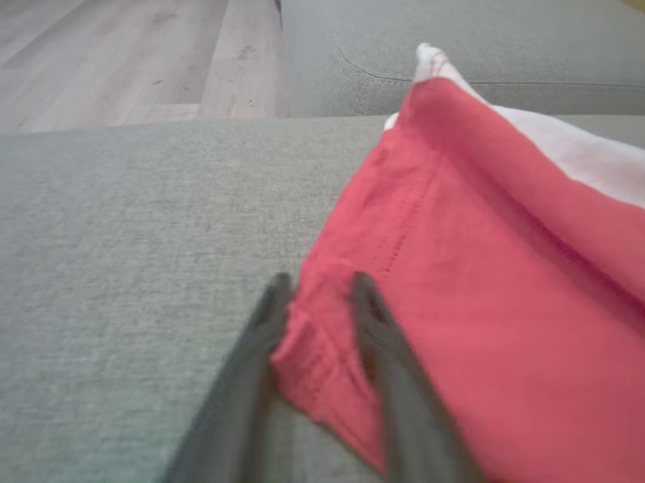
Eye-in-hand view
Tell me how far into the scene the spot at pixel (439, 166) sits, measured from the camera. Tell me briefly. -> In this image, the depth of the spot at pixel (439, 166) is roughly 14.7 centimeters.
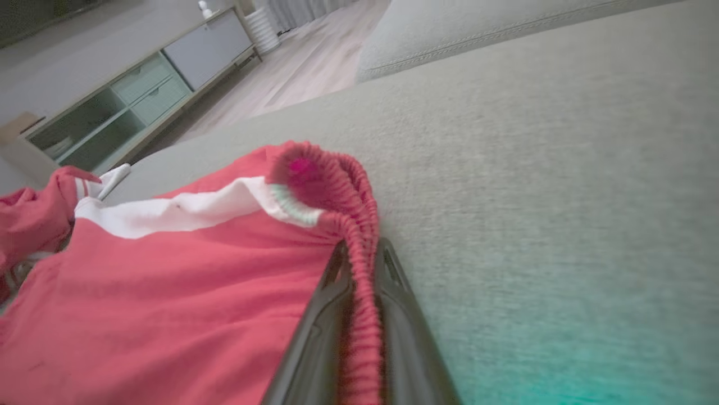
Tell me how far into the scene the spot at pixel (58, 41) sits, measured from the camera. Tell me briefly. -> In this image, the depth of the spot at pixel (58, 41) is roughly 154.8 centimeters.
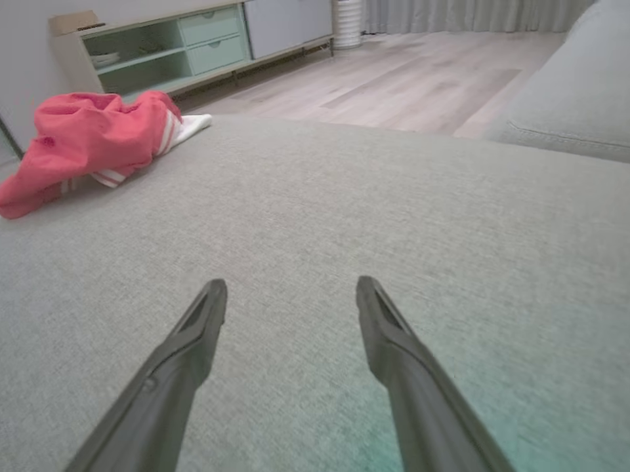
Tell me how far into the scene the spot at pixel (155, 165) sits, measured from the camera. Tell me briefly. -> In this image, the depth of the spot at pixel (155, 165) is roughly 33.1 centimeters.
